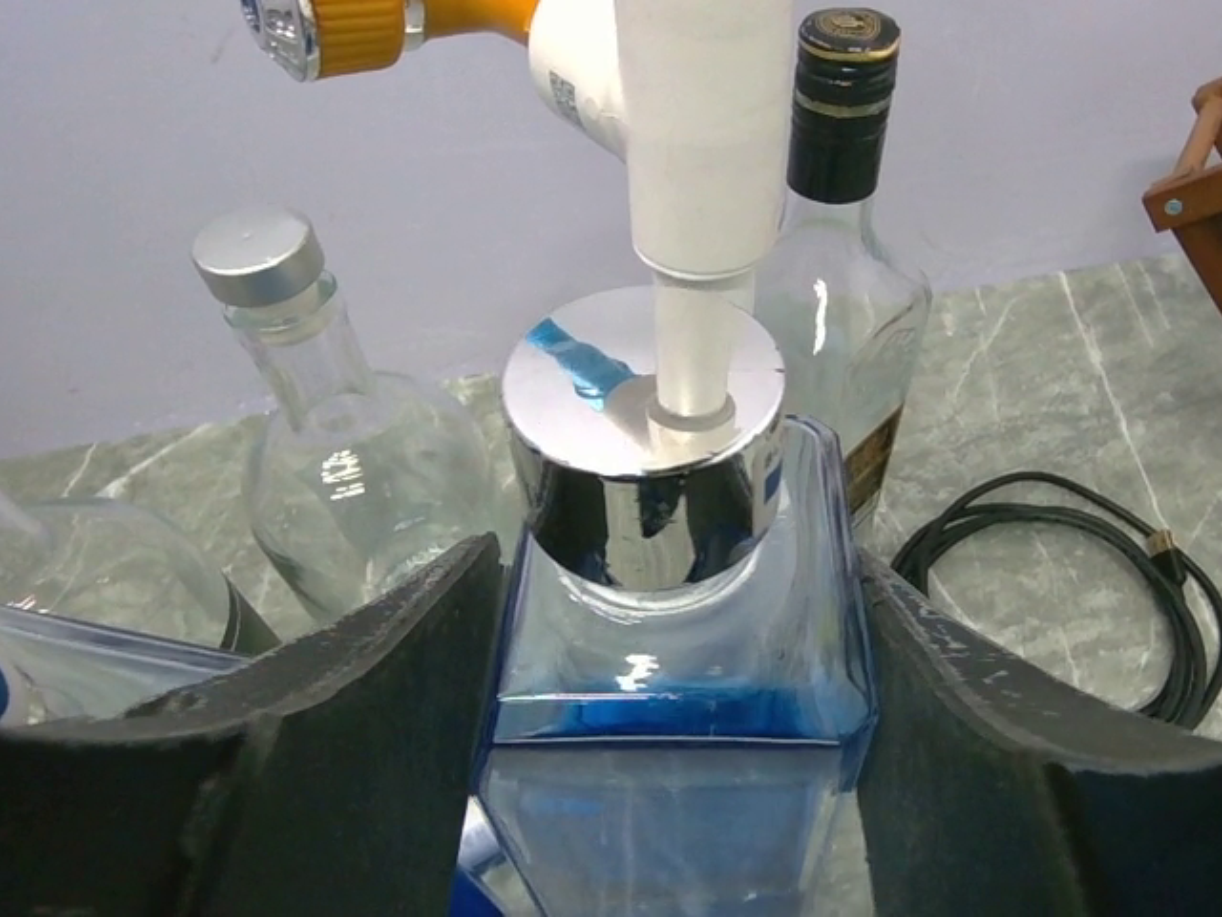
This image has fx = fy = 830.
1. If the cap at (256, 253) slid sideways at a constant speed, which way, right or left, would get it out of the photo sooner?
left
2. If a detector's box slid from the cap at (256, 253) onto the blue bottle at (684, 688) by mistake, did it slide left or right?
right
